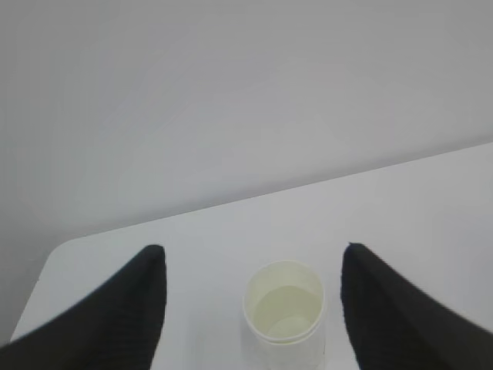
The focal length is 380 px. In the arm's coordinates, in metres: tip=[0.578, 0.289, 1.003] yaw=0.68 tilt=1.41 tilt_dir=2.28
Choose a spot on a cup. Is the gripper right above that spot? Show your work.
Cup: pixel (284, 312)
Spot straight below the gripper: below the picture
Error right in the picture ≈ 0.000 m
Error up in the picture ≈ 0.151 m
Picture right, in the arm's axes = (cos(yaw), sin(yaw)) = (cos(0.68), sin(0.68)) = (0.778, 0.629)
Picture up, in the arm's axes = (-sin(yaw), cos(yaw)) = (-0.629, 0.778)
Move = error right × picture right + error up × picture up = 0.000 × (0.778, 0.629) + 0.151 × (-0.629, 0.778) = (-0.095, 0.117) m
Target = tip + move = (0.578, 0.289) + (-0.095, 0.117) = (0.483, 0.406) m
Distance to move = √((-0.095)² + 0.117²) = 0.151 m
Lined up (within 0.02 m)? 0.151 ≥ 0.02, so no
